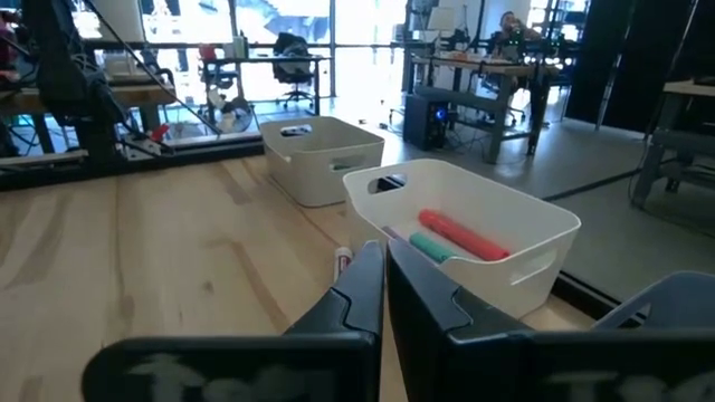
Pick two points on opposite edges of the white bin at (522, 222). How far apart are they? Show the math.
Real span ~ 21.8 cm
Edge pixels: (343, 181), (559, 271)
Span in the image = sqrt((559 - 343)**2 + (271 - 181)**2) = 234 px
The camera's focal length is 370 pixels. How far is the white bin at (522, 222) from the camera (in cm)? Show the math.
Depth = focal length * real span / span in the image = 370 * 21.8 / 234 = 34.5 cm
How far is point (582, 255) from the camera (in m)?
1.875
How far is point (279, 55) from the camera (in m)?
4.475
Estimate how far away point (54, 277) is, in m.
0.346
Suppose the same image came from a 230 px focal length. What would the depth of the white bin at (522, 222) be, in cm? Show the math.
Depth = focal length * real span / span in the image = 230 * 21.8 / 234 = 21.4 cm
